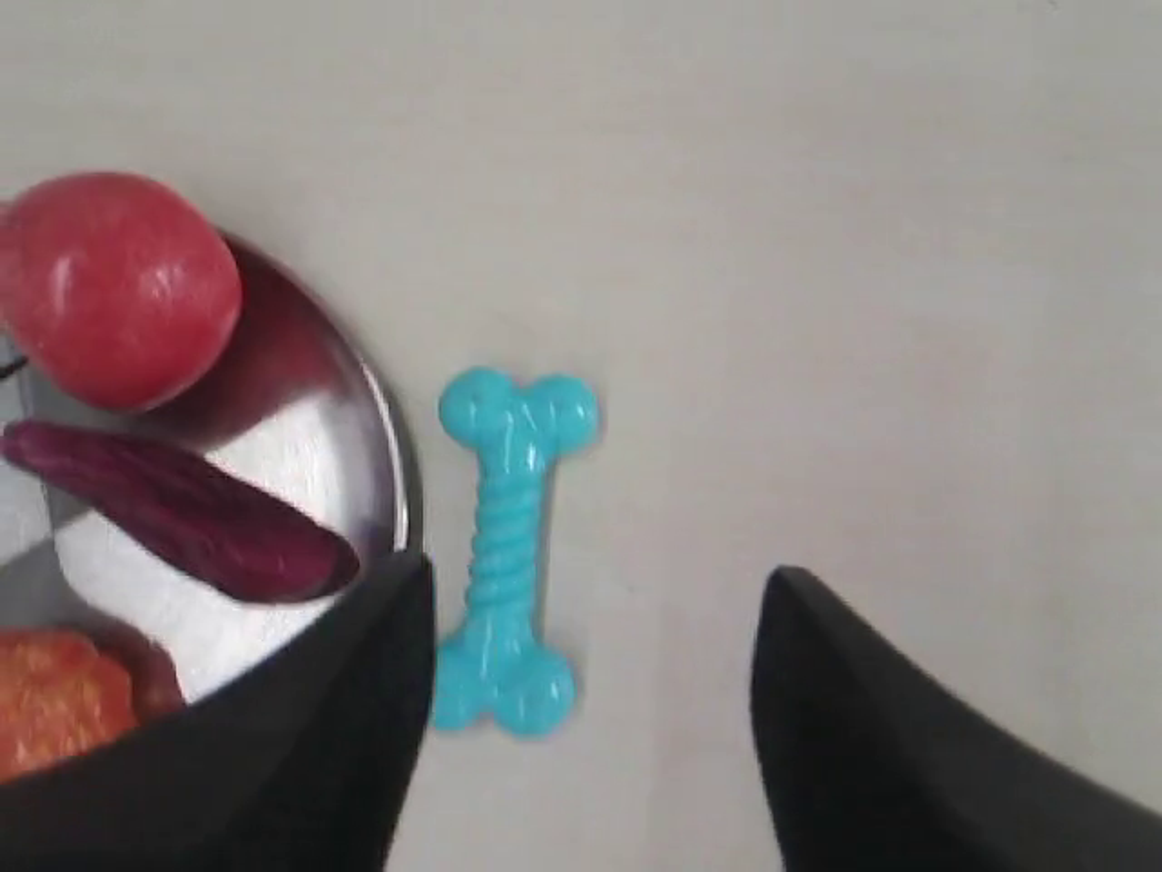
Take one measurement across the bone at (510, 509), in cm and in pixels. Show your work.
Physical size ≈ 11.9 cm
Edges: (492, 722), (521, 386)
Size in the image = √((521 - 492)² + (722 - 386)²) = 337 px
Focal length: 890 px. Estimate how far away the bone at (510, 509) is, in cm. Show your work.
Depth = focal length · physical size / size in the image = 890 · 11.9 / 337 = 31.4 cm
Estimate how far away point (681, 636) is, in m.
0.334
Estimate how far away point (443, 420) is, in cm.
32.8
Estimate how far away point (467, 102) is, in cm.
37.6
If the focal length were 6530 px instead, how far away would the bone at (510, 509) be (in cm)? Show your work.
Depth = focal length · physical size / size in the image = 6530 · 11.9 / 337 = 230.6 cm
